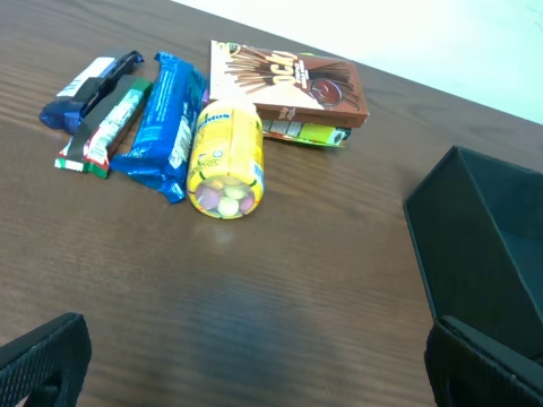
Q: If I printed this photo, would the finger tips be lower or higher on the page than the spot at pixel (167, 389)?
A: higher
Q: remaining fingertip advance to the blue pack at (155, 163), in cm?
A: 17.6 centimeters
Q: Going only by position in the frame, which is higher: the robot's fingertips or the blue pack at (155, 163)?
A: the blue pack at (155, 163)
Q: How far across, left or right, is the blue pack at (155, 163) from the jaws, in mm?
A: left: 71 millimeters
